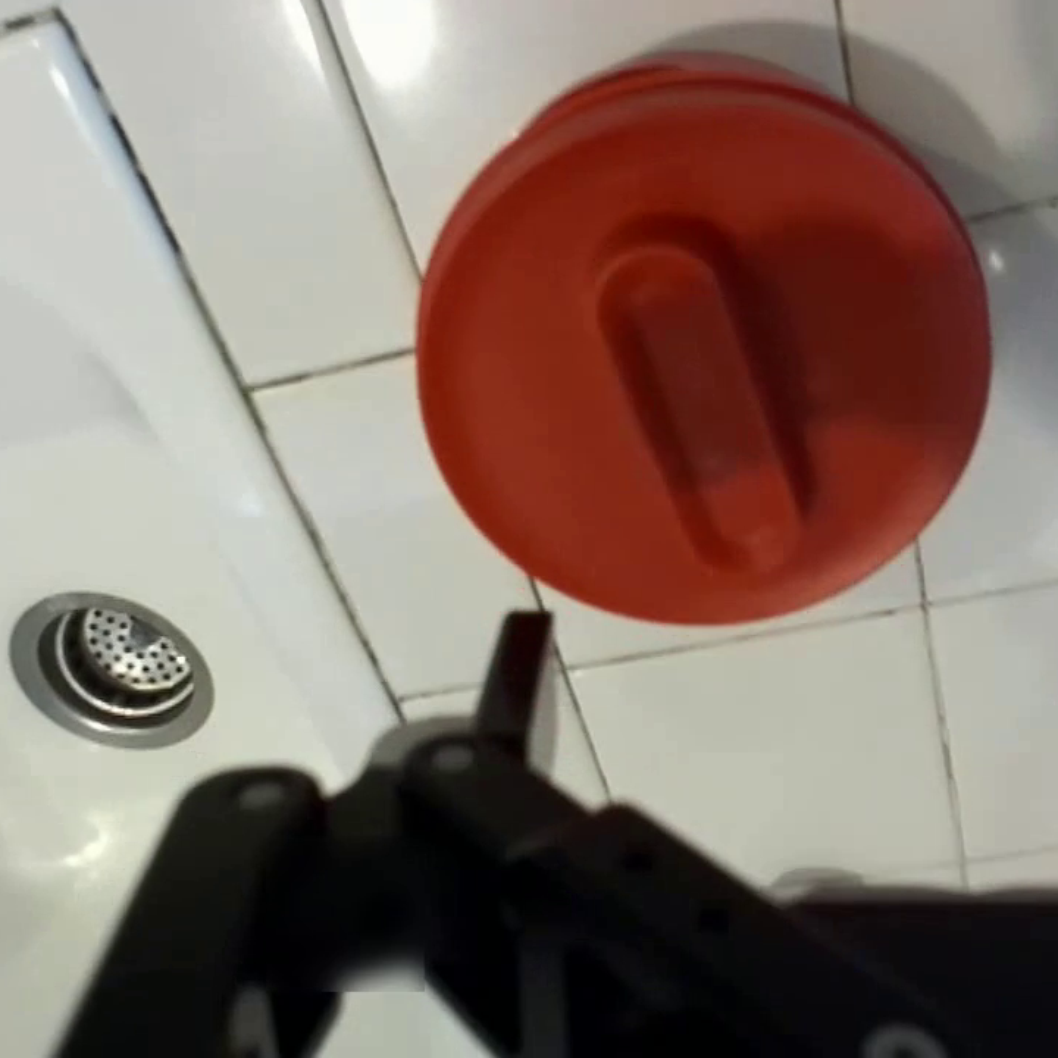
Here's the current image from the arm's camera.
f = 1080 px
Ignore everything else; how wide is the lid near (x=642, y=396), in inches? 4.6 inches
